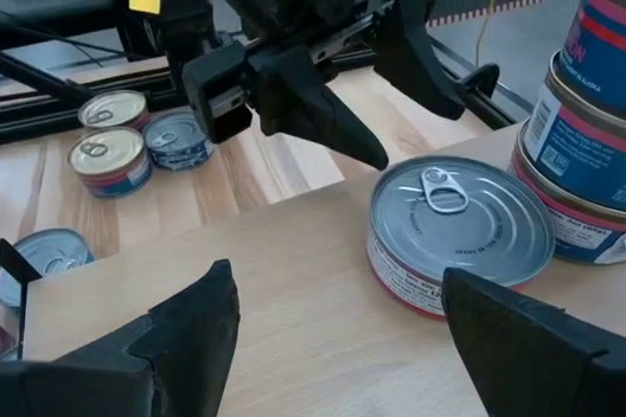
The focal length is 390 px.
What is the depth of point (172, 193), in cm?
45.8
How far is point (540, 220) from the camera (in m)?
0.183
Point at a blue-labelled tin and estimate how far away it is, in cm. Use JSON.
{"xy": [180, 148], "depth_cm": 46.8}
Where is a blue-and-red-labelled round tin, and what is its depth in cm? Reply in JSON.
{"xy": [109, 161], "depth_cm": 43.7}
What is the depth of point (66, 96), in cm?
52.3
